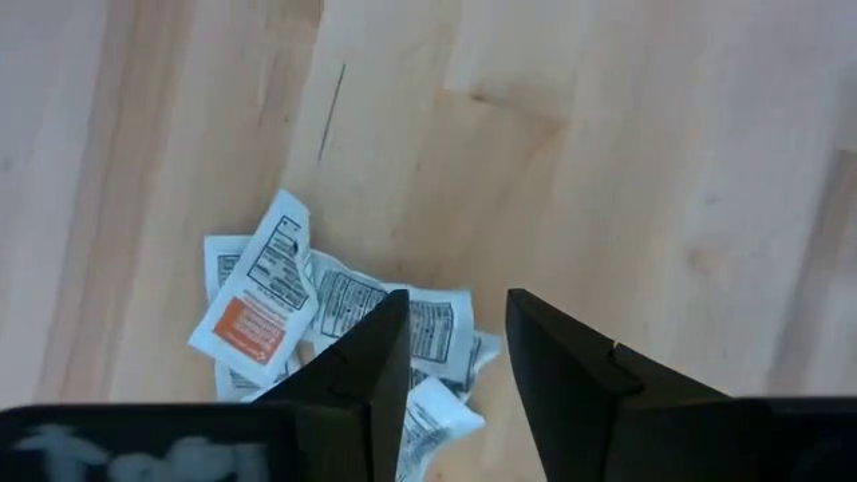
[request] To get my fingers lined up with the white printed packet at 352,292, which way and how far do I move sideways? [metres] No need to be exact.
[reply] 0.04m left
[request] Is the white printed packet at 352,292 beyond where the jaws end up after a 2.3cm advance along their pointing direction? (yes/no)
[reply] yes
